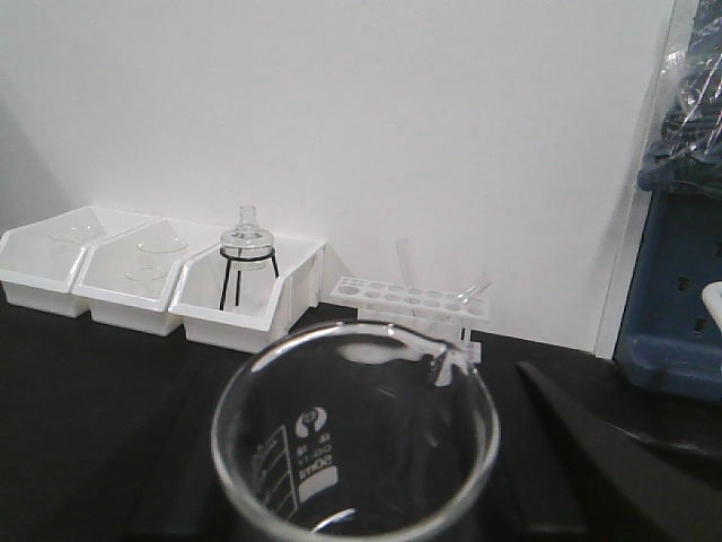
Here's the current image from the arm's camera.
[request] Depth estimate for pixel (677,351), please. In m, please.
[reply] 0.787 meters
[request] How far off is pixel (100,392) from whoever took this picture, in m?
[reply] 0.690 meters
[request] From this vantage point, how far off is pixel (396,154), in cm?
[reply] 86.3 centimeters
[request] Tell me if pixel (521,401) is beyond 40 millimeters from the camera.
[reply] yes
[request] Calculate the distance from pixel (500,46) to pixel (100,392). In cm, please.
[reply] 68.8 centimeters
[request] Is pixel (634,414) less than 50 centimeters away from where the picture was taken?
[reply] no
